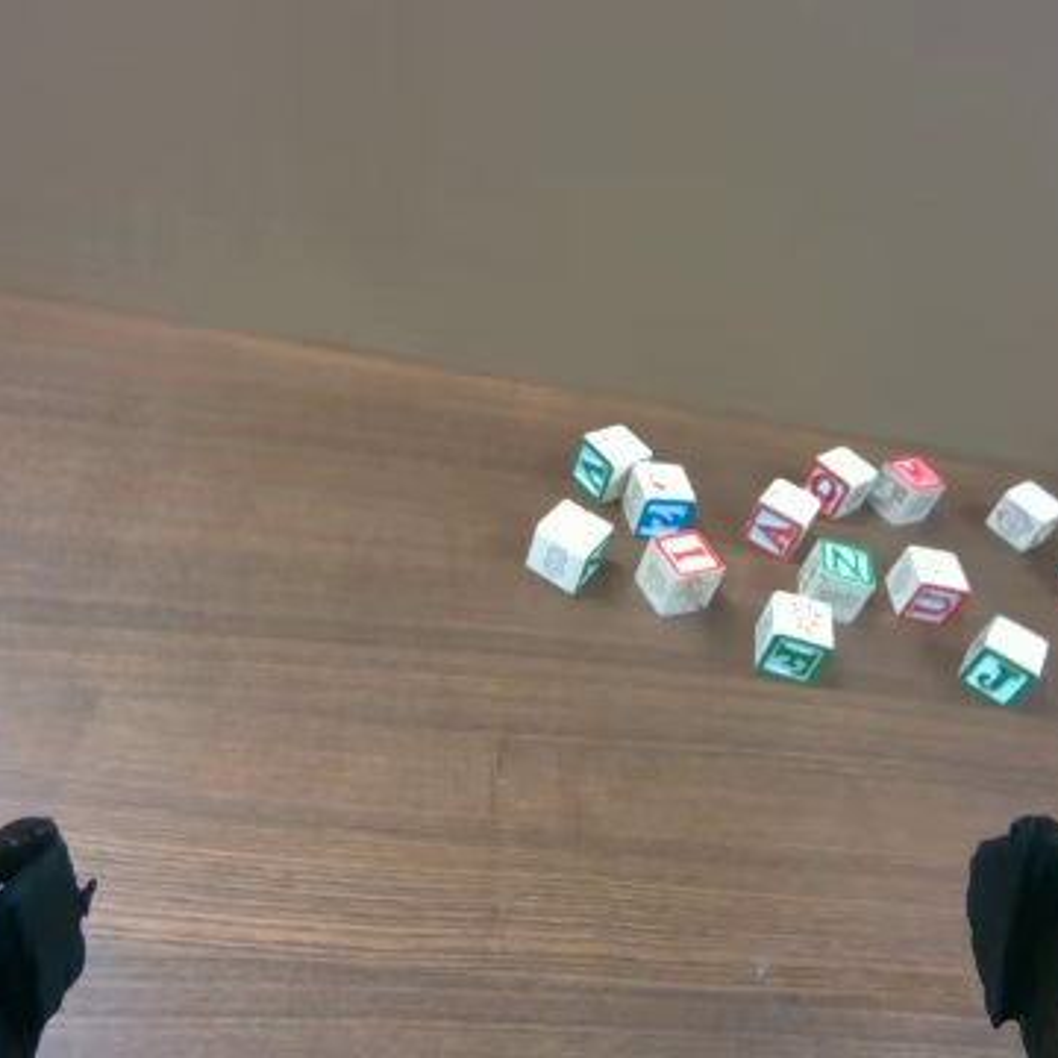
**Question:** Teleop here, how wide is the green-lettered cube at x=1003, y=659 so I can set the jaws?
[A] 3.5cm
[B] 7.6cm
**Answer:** A

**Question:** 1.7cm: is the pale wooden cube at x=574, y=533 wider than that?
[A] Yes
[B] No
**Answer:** A

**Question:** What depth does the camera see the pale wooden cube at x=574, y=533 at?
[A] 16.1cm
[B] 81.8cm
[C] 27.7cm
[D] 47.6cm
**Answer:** D

